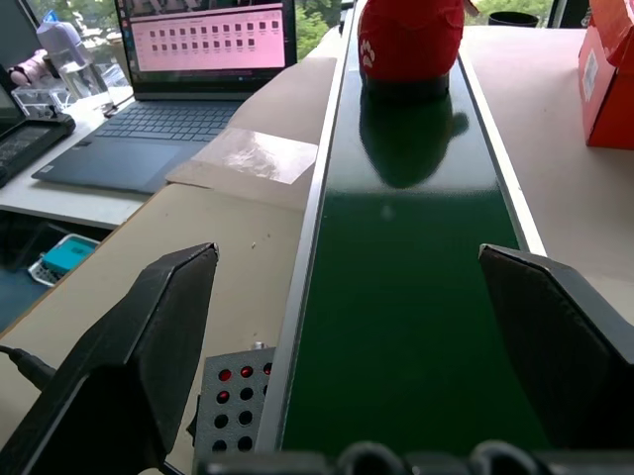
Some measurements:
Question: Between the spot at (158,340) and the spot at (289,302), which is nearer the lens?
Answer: The spot at (158,340).

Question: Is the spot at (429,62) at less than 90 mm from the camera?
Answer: No.

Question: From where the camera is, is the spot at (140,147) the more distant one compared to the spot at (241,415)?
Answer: Yes.

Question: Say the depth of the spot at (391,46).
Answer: 227 mm.

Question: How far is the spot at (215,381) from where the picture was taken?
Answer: 149 mm.

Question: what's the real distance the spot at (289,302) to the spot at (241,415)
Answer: 45 mm.

